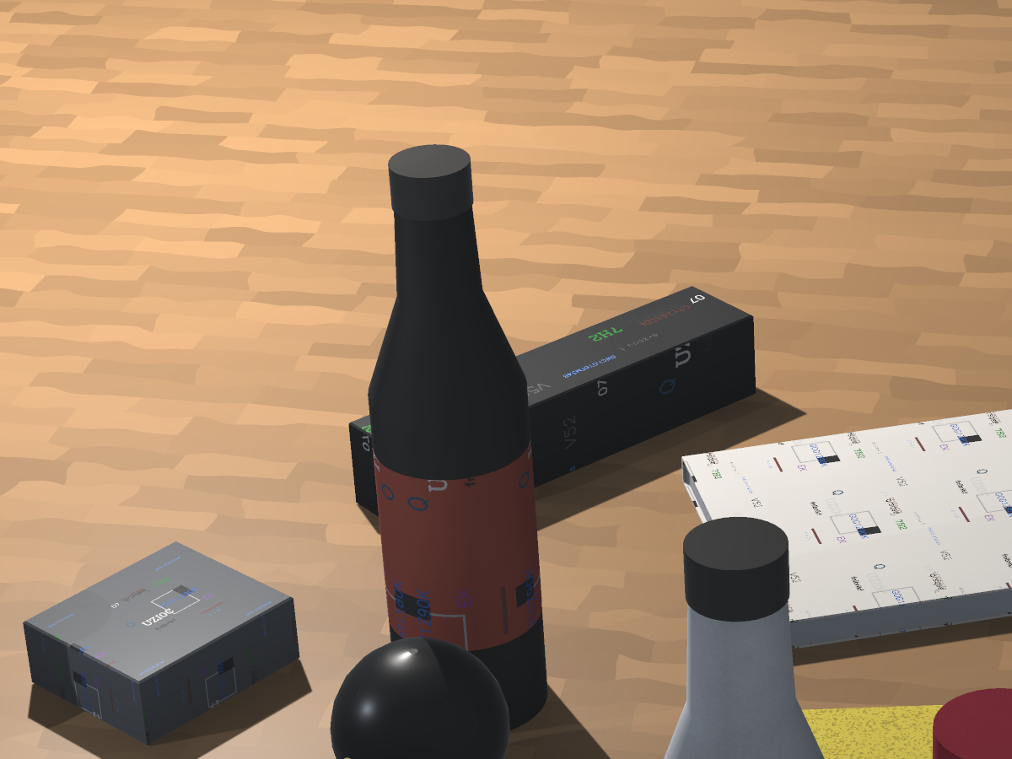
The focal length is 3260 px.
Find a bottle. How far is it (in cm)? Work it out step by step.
Location: (454, 442)
Endpoints: (429, 144), (466, 650)
Size in pixels = √((466 - 429)² + (650 - 144)²) = 507 px
True size ≈ 19.6 cm
Distance from the camera = focal length × true size / size in pixels = 3260 × 19.6 / 507 = 126.0 cm
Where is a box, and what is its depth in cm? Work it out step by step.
Location: (161, 641)
Endpoints: (60, 696), (269, 586)
Size in pixels = √((269 - 60)² + (696 - 586)²) = 236 px
True size ≈ 9.4 cm
Distance from the camera = focal length × true size / size in pixels = 3260 × 9.4 / 236 = 129.8 cm
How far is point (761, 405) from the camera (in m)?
1.489
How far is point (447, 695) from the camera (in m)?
1.183
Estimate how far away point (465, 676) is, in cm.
119.1
